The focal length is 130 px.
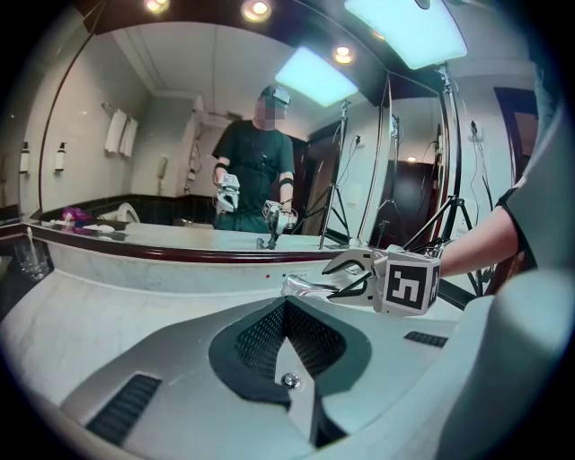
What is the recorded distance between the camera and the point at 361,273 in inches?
17.91

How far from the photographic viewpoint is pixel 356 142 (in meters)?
0.945

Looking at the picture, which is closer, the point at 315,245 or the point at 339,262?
the point at 339,262

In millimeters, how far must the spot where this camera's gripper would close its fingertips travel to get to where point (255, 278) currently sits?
286

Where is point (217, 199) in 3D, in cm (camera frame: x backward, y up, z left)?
(-54.1, 12.0, 29.0)

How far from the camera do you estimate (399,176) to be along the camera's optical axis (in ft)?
2.319

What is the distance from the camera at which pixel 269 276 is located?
0.383 m

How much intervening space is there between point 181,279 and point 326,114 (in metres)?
2.077

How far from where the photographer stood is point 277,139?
2.706 ft

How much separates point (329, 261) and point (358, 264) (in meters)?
0.264

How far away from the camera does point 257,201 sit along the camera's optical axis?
896 mm

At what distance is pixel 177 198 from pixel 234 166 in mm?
1181

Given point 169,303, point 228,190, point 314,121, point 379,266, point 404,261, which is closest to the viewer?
point 404,261

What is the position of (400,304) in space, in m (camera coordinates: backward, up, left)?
(-0.127, -0.097, -0.145)

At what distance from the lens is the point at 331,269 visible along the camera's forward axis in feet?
0.867

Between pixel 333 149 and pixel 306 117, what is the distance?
2.030 ft

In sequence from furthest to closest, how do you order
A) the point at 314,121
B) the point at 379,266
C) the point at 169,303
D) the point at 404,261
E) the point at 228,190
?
the point at 314,121
the point at 228,190
the point at 169,303
the point at 379,266
the point at 404,261

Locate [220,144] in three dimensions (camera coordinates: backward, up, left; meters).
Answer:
(-0.739, 0.537, 0.415)

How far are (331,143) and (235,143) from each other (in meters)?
1.328

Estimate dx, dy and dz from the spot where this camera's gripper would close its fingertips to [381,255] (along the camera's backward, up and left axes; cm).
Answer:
(-6.7, 1.1, -13.7)

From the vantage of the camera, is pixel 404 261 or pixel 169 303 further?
pixel 169 303

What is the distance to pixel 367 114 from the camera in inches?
33.60

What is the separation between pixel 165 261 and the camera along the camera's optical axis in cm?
24.8

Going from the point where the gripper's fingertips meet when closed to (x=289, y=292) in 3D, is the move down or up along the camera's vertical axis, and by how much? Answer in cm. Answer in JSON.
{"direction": "down", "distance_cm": 9.0}

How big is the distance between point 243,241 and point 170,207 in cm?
132.5

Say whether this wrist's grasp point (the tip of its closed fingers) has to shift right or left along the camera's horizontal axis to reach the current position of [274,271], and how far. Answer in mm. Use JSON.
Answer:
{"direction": "left", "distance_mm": 40}

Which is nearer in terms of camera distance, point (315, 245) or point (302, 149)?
point (315, 245)
